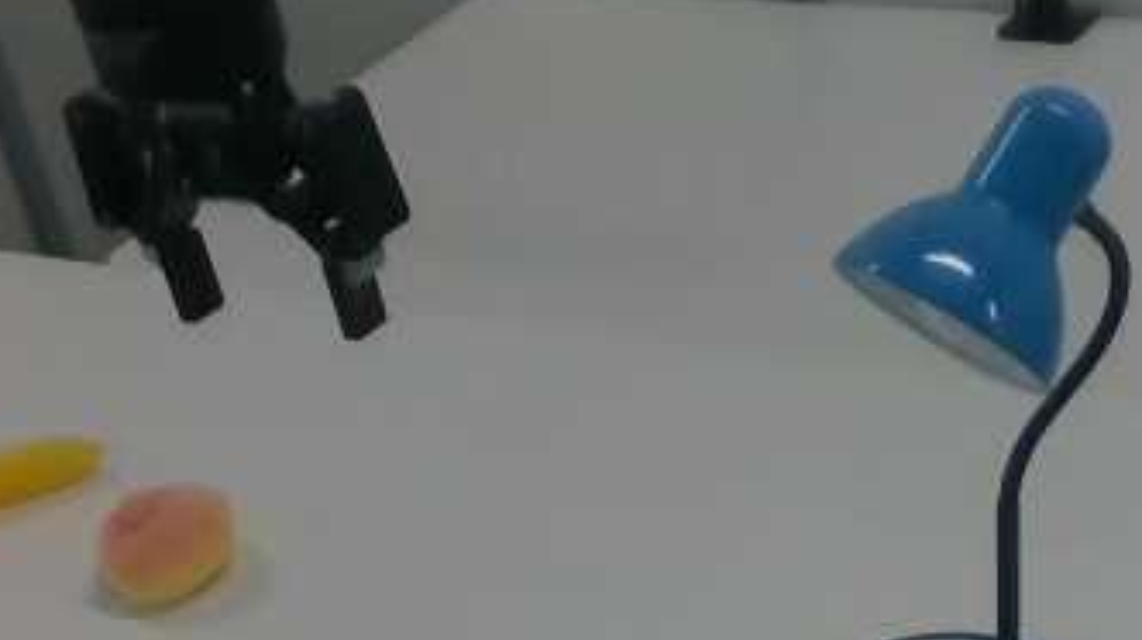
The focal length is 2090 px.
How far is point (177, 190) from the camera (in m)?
0.88
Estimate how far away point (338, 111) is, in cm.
81.1
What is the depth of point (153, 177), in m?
0.86
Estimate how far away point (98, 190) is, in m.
0.89
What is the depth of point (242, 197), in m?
0.85
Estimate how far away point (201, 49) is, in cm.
79.6
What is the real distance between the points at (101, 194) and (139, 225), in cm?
2.1
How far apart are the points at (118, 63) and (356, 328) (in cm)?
13.9
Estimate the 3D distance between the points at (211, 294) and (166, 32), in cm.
15.4
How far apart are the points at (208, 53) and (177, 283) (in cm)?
13.3
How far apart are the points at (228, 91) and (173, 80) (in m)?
0.02
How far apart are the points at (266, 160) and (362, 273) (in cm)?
5.9
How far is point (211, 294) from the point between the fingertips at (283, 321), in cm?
4.4
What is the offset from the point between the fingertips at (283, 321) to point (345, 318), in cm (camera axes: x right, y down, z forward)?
3.4, 0.1, -3.6
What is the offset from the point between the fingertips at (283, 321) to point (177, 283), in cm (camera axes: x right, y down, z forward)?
-4.7, -1.6, 0.4
